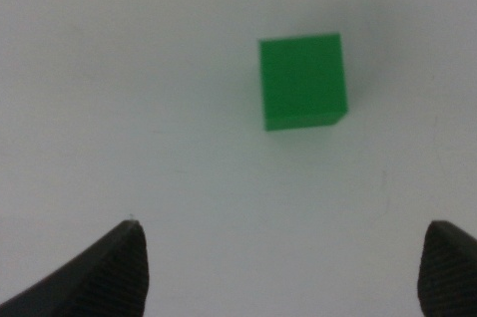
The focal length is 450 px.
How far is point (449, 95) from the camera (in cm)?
31.3
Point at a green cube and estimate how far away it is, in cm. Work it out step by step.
Position in the image: (303, 82)
Endpoints: (261, 85), (345, 78)
Size in pixels = sqrt((345 - 261)^2 + (85 - 78)^2) = 84 px
Actual size ≈ 4.9 cm
Distance = focal length * actual size / size in pixels = 450 * 4.9 / 84 = 26.2 cm
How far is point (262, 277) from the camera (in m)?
0.30
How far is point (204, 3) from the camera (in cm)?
32.3
